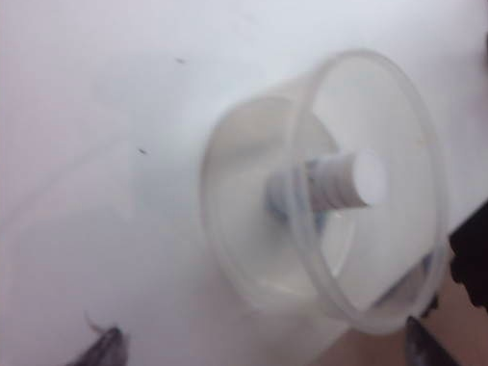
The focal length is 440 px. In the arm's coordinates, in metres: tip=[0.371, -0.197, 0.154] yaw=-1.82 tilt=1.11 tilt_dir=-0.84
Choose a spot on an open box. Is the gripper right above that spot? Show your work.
Open box: at (321, 194)
Where the gripper would land: (44, 323)
Gap right in the picture: about 0.112 m
Gap up in the picture: about 0.069 m
Picture right, in the arm's axes = (cos(yaw), sin(yaw)) = (cos(-1.82), sin(-1.82)) = (-0.247, -0.969)
Picture up, in the arm's axes = (-sin(yaw), cos(yaw)) = (0.969, -0.247)
Move = gap right * picture right + gap up * picture up = 0.112 * (-0.247, -0.969) + 0.069 * (0.969, -0.247) = (0.039, -0.126) m
Target = tip + move = (0.371, -0.197) + (0.039, -0.126) = (0.410, -0.323) m
Length of the move = sqrt(0.039^2 + (-0.126)^2) = 0.132 m
Lined up (within 0.02 m)? 0.132 >= 0.02, so no
